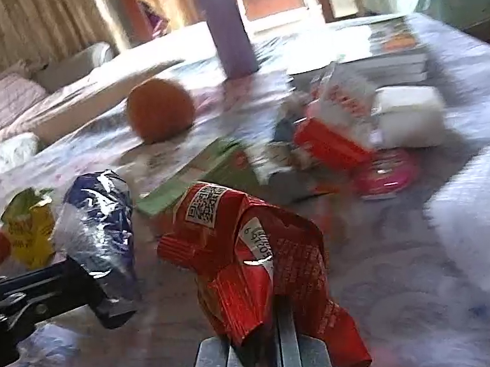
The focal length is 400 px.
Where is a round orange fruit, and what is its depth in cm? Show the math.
Pixel: (160, 110)
Opposite edges: (128, 124), (191, 96)
Apparent size = sqrt((191 - 128)^2 + (124 - 96)^2) = 69 px
Physical size: about 8.8 cm
Depth = focal length * physical size / apparent size = 400 * 8.8 / 69 = 51.0 cm
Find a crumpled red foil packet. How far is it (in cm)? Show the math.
Pixel: (254, 268)
Opposite edges: (213, 328), (324, 245)
Apparent size = sqrt((324 - 213)^2 + (328 - 245)^2) = 139 px
Physical size: about 4.3 cm
Depth = focal length * physical size / apparent size = 400 * 4.3 / 139 = 12.4 cm
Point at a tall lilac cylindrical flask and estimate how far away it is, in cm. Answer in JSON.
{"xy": [227, 20], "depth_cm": 55.7}
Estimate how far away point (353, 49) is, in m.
0.431
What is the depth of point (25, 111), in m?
2.133
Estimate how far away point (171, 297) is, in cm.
24.6
